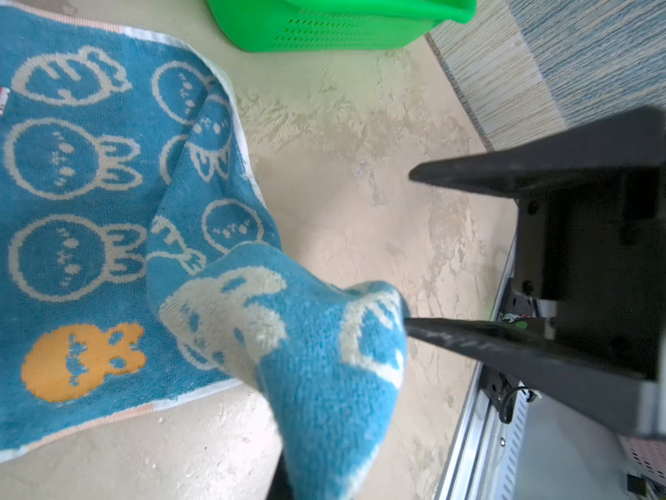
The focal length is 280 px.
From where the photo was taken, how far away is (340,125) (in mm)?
325

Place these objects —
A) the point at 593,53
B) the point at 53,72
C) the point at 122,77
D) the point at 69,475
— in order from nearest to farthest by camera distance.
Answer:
the point at 69,475
the point at 53,72
the point at 122,77
the point at 593,53

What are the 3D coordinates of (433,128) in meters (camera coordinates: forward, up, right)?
(0.450, 0.180, 0.156)

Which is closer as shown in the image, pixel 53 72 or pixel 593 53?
pixel 53 72

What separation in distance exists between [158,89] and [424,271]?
333 millimetres

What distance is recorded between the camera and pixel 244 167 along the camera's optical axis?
0.730 feet

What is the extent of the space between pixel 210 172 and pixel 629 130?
226 millimetres

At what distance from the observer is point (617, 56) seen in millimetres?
434

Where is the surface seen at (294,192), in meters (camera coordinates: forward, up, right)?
(0.270, 0.053, -0.039)

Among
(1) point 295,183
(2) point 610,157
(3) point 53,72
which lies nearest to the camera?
(2) point 610,157

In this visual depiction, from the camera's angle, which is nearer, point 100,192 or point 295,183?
point 100,192

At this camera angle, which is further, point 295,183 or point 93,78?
point 295,183

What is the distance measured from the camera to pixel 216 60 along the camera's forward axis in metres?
0.243

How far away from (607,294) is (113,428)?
261 millimetres

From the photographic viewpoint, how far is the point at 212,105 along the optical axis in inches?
8.63

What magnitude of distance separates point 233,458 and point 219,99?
10.27 inches

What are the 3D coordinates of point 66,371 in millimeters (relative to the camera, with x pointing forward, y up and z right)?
(152, -67, -156)

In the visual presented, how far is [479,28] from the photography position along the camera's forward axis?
490mm

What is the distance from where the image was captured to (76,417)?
15.1 centimetres

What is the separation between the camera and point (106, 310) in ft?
0.547

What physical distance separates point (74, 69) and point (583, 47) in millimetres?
636

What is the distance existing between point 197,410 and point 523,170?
8.99 inches

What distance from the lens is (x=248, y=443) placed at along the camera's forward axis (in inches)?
8.16
